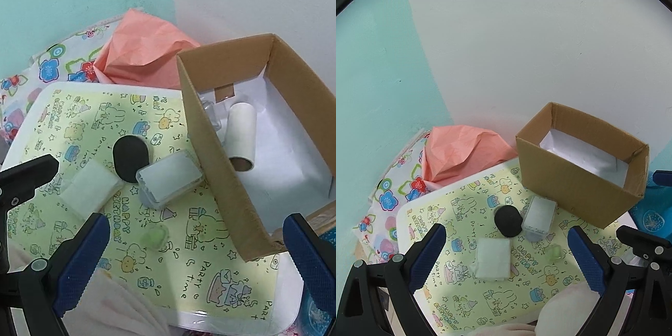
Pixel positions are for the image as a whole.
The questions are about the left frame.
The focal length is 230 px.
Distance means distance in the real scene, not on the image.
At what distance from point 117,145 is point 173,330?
0.265 m

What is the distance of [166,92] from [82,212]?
9.21 inches

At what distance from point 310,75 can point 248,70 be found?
3.34 inches

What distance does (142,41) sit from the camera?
348mm

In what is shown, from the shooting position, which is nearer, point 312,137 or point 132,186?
point 312,137

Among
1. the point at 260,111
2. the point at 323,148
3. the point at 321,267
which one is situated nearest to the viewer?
the point at 321,267

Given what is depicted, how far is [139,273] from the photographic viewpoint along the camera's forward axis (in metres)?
0.282

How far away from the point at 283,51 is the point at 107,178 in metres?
0.276

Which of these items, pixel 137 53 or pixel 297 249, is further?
pixel 137 53

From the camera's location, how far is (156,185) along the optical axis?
292 mm

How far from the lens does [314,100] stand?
200 millimetres

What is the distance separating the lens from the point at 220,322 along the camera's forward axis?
0.863ft

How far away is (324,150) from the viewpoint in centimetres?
21.3

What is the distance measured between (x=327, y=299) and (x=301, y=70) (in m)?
0.222

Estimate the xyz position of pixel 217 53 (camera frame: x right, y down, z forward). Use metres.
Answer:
(0.052, -0.125, 0.231)

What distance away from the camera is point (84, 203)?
0.973 ft

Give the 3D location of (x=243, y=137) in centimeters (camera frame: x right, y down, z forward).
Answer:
(9.8, -3.8, 28.9)

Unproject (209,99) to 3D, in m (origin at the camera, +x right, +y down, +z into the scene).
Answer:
(0.053, -0.089, 0.290)

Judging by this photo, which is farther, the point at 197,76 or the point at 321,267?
the point at 197,76

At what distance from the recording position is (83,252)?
0.301 ft

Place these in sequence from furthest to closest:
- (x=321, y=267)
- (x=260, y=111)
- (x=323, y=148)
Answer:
(x=260, y=111) > (x=323, y=148) > (x=321, y=267)

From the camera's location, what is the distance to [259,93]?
0.291 meters

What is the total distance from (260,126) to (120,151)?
205mm
